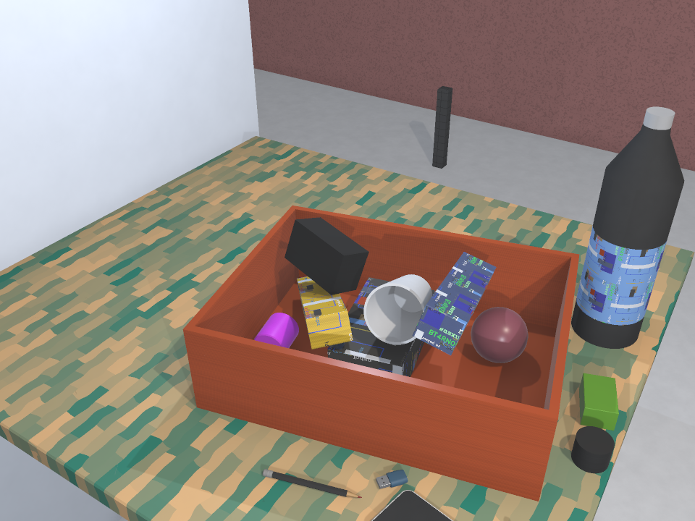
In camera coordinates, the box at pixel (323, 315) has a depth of 77 cm.
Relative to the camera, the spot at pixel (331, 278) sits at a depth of 84 cm.
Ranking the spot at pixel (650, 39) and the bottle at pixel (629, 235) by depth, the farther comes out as the spot at pixel (650, 39).
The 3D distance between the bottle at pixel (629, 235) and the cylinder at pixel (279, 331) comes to 44 cm.
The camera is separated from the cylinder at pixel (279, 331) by 86 cm.
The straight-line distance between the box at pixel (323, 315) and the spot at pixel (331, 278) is 8 cm.
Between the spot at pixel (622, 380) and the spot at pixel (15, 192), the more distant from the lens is the spot at pixel (15, 192).
